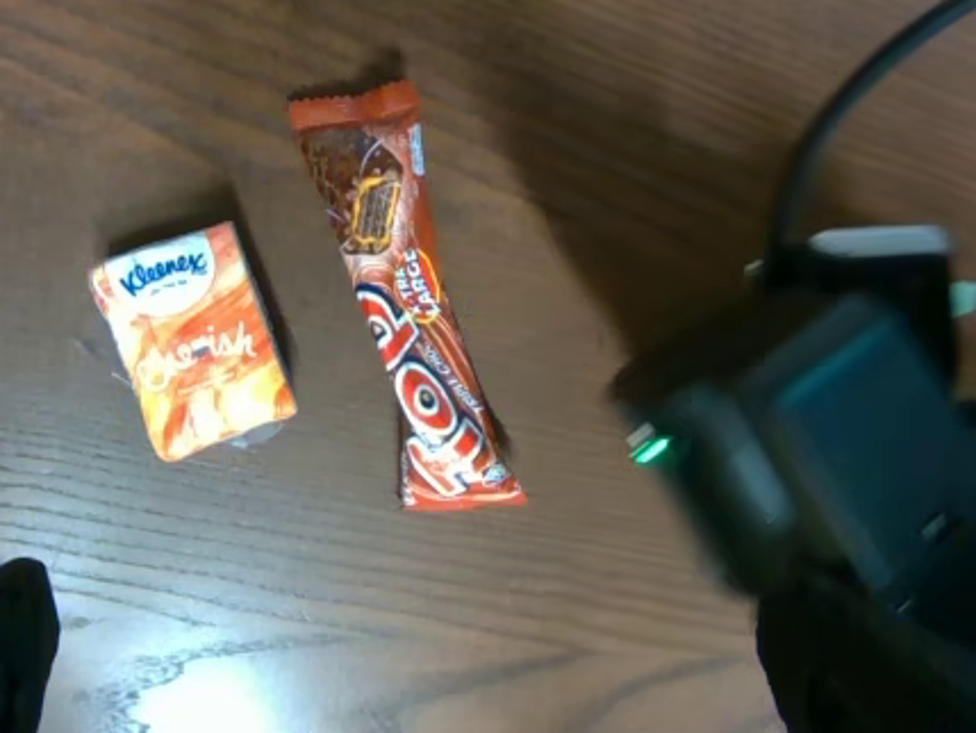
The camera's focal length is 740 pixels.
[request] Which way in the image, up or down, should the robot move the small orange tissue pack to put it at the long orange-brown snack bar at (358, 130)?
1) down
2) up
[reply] 2)
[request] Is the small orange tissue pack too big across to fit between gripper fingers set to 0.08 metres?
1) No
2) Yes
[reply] 1)
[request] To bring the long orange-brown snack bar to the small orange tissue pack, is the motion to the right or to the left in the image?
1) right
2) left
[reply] 2)
